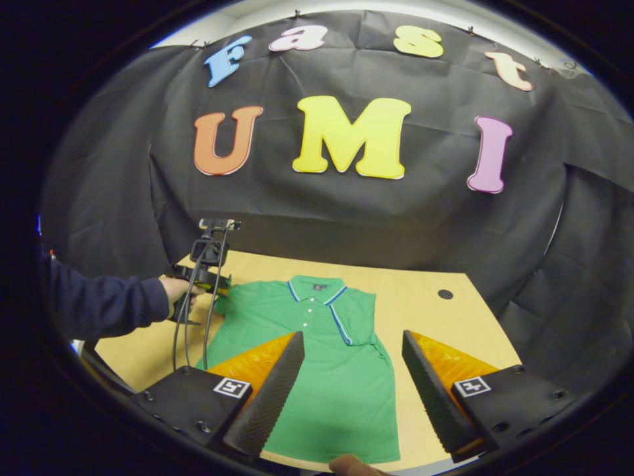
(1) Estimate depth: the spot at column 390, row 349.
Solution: 38.6 cm.
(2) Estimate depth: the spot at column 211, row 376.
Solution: 7.0 cm.
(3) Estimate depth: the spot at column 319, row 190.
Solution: 65.6 cm.
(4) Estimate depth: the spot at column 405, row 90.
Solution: 46.8 cm.
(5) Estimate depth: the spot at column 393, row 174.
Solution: 58.3 cm.
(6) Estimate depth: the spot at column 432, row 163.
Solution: 53.7 cm.
